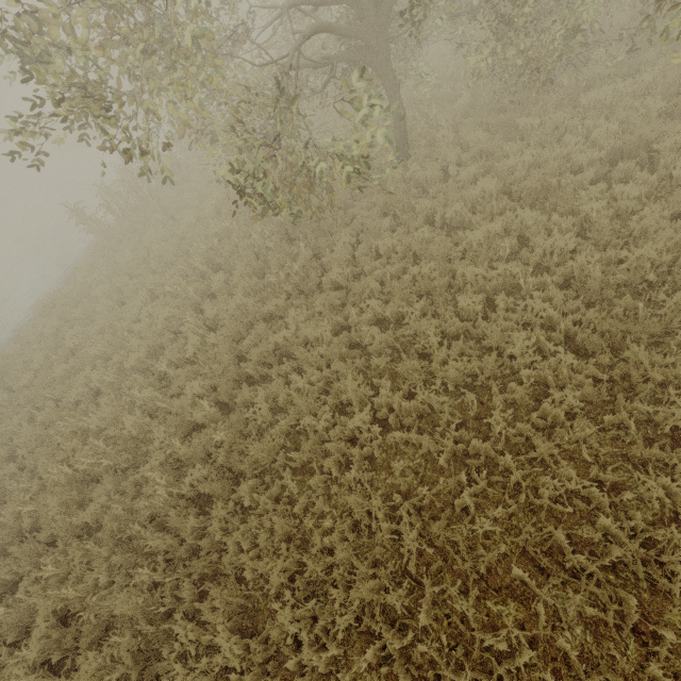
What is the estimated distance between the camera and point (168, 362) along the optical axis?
28.4ft

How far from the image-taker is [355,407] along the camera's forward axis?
19.0 ft

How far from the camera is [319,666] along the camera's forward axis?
4.06 m

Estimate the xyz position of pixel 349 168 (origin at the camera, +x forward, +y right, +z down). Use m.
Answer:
(5.66, 0.15, -2.86)

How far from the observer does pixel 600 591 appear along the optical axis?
3.44m

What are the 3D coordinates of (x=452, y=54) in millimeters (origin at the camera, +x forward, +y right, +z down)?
(11555, 3809, -9695)

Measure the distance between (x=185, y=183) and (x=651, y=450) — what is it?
57.4ft

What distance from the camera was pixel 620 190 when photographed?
21.7 ft

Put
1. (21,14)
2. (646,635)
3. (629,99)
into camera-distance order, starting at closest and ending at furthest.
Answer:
(646,635) → (21,14) → (629,99)

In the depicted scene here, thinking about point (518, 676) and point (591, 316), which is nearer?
point (518, 676)

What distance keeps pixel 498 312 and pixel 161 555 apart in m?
6.71

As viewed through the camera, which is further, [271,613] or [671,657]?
[271,613]

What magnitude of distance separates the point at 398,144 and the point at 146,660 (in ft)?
38.8

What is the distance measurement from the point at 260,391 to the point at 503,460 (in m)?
4.54

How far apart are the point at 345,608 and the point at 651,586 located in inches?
137

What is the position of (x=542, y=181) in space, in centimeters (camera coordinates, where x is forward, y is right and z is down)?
(706, 418, -330)

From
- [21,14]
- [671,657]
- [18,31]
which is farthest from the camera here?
[18,31]

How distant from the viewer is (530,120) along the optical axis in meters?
8.00

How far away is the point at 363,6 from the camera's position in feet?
24.0

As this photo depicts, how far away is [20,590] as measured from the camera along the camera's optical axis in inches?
243

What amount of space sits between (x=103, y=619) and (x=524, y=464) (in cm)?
701

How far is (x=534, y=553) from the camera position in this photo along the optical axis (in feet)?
13.4

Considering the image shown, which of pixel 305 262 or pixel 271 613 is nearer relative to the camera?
pixel 271 613
